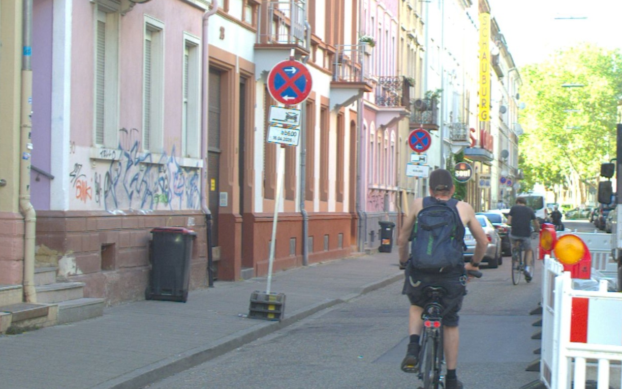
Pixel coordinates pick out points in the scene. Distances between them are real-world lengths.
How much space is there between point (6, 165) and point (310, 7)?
1497 centimetres

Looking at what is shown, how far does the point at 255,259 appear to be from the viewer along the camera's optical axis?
32.5 meters

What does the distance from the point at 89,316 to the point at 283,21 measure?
15366 millimetres

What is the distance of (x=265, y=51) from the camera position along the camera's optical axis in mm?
32940

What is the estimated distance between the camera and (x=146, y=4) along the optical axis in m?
23.5

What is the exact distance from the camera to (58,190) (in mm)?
21060

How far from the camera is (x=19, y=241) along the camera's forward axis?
1908 centimetres

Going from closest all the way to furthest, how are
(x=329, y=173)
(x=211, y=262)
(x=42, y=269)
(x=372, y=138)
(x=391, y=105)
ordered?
(x=42, y=269) → (x=211, y=262) → (x=329, y=173) → (x=372, y=138) → (x=391, y=105)

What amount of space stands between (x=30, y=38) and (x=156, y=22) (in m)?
5.59

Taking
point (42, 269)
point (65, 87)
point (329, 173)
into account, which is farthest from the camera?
point (329, 173)

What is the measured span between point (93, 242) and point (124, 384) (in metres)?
7.14

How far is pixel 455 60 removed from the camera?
79078 millimetres

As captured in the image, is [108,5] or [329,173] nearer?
[108,5]

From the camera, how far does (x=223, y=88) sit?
94.4 feet

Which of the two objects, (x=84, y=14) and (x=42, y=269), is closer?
(x=42, y=269)

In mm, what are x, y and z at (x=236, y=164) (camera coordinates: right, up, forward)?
(-1351, 540, 31366)

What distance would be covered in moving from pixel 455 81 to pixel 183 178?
5277cm

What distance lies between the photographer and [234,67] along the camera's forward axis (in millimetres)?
30998

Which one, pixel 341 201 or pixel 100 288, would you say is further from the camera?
pixel 341 201

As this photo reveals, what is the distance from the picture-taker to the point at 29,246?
62.6ft

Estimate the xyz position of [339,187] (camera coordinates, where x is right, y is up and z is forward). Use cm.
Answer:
(71, 18, 4352)

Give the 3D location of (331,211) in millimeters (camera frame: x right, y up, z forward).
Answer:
(468, -410, 41035)

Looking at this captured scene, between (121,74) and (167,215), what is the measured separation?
2.65 m
